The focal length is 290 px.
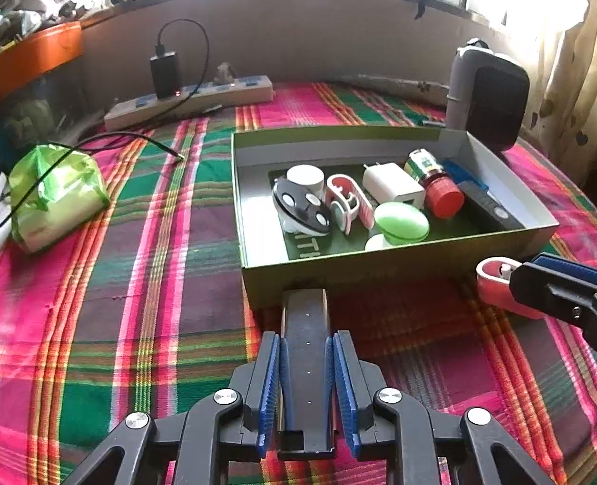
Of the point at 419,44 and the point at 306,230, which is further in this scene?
the point at 419,44

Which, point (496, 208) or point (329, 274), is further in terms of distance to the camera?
point (496, 208)

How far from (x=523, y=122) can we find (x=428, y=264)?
0.660m

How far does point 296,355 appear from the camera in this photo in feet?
0.374

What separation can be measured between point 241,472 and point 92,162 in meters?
0.302

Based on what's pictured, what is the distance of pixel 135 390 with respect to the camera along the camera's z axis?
0.117m

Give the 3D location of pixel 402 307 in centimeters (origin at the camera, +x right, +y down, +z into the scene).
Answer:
(5.8, 3.6, 15.5)

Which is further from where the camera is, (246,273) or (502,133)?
(502,133)

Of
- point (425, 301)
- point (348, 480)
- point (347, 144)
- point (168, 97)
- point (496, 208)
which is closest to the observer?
point (348, 480)

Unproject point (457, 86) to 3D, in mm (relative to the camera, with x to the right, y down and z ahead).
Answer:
(184, -188, 273)

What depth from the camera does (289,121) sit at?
1.091 feet

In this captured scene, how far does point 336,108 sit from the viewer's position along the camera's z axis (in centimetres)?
37.7

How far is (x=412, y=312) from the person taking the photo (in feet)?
0.502

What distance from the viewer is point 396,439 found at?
60 millimetres

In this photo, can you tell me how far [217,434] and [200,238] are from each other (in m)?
0.147

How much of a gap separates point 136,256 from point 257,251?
0.086 metres

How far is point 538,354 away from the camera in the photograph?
0.128m

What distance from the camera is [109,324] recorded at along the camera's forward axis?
14.2 centimetres

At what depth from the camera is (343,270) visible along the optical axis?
5.58 inches

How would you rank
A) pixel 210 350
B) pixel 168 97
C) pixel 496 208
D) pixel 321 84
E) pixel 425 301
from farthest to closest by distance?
pixel 321 84 → pixel 168 97 → pixel 496 208 → pixel 425 301 → pixel 210 350

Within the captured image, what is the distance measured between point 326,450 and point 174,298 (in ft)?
0.383

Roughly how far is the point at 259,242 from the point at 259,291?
0.051m

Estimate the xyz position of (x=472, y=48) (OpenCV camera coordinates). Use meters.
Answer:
(0.199, -0.231, 0.241)
